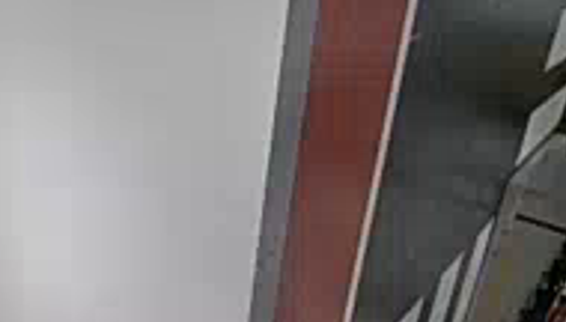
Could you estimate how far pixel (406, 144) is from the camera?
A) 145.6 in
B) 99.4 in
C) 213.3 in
A
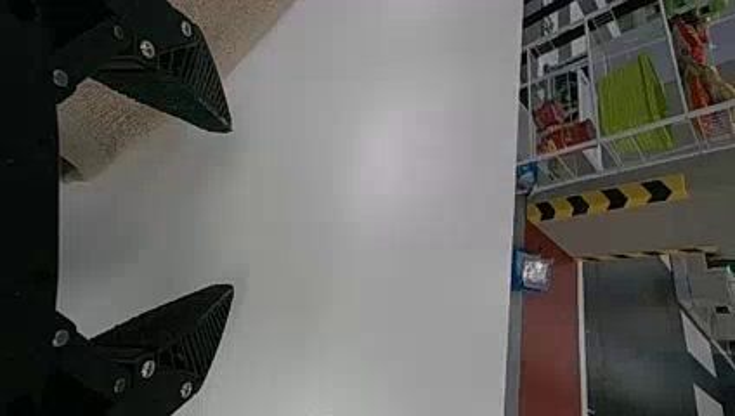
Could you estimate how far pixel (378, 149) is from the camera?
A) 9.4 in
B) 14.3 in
B
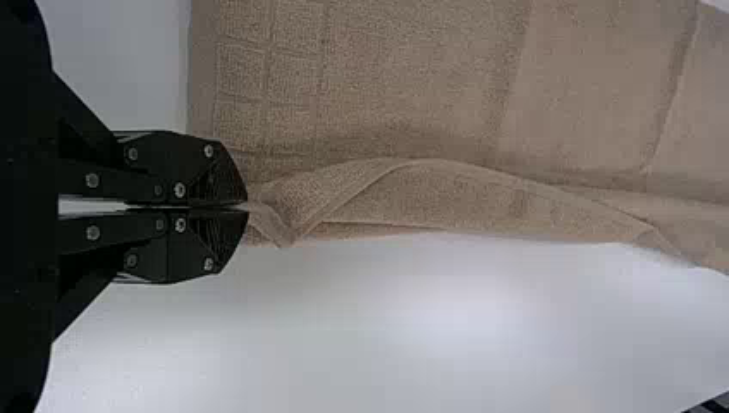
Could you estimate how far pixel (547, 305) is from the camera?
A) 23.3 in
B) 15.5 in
B
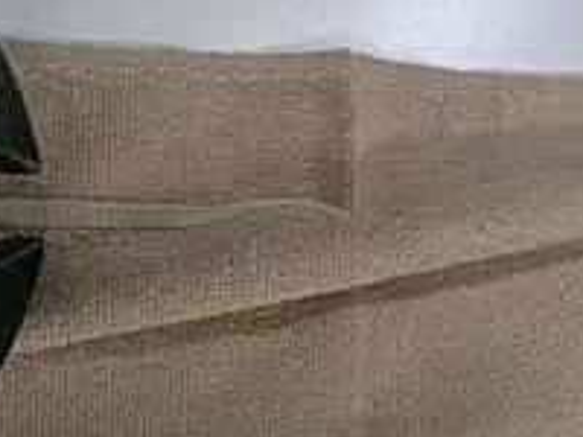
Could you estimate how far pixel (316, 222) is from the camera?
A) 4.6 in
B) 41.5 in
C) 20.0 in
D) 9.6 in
D
